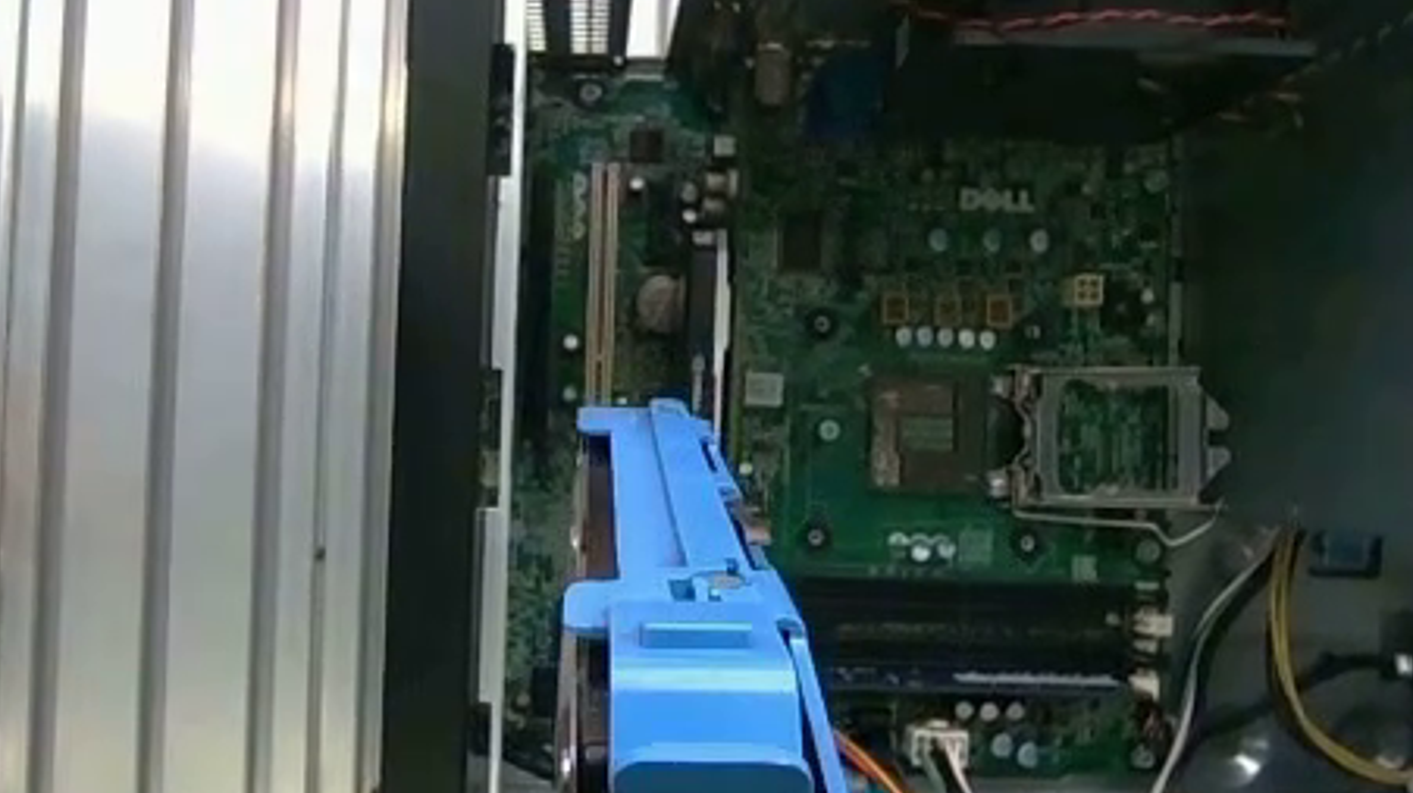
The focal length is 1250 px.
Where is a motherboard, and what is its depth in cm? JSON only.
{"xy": [919, 315], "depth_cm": 43.7}
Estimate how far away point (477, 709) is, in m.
0.282
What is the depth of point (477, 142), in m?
0.282
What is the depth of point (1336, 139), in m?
0.356
